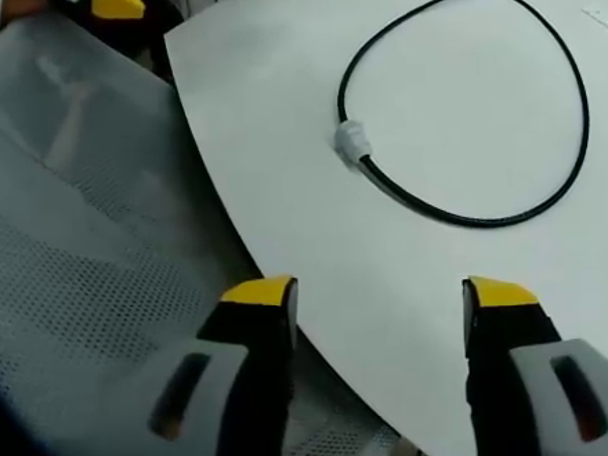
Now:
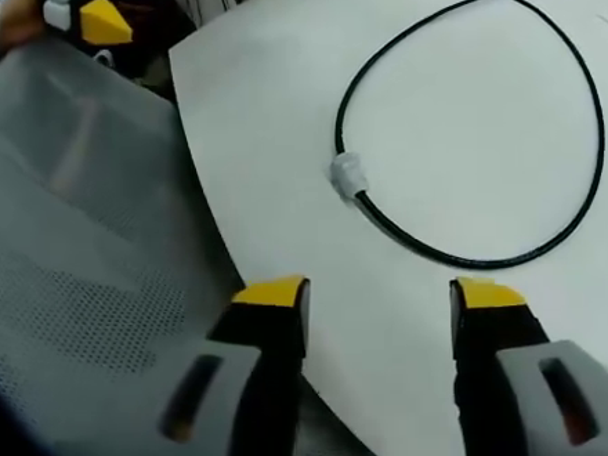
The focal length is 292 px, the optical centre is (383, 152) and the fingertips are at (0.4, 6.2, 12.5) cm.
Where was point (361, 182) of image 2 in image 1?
[366, 147]
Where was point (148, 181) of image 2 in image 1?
[145, 159]
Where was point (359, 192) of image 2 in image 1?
[364, 156]
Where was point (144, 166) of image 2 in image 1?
[141, 144]
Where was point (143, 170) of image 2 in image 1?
[139, 148]
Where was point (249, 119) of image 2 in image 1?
[249, 96]
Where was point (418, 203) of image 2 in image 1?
[418, 168]
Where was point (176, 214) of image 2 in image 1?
[174, 190]
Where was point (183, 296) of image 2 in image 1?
[179, 274]
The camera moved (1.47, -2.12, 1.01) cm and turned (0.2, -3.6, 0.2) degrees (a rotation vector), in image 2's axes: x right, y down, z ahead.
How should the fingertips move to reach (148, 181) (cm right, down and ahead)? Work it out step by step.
In image 1: (145, 159)
Lens distortion: too large to triangulate
Depth ~ 20.6 cm
Right of the camera ~ -21.9 cm
Down from the camera ~ 2.7 cm
From the fingertips = (right, down, depth) - fingertips = (-21.9, 2.7, 20.6) - (0.4, 6.2, 12.5) = (-22.3, -3.5, 8.1) cm
Between the fingers? no
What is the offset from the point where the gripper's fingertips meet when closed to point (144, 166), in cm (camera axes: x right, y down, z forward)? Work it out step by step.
In image 1: (141, 144)
Lens distortion: too large to triangulate
Depth ~ 21.2 cm
Right of the camera ~ -23.1 cm
Down from the camera ~ 1.4 cm
From the fingertips = (right, down, depth) - fingertips = (-23.1, 1.4, 21.2) - (0.4, 6.2, 12.5) = (-23.5, -4.8, 8.7) cm
Between the fingers? no
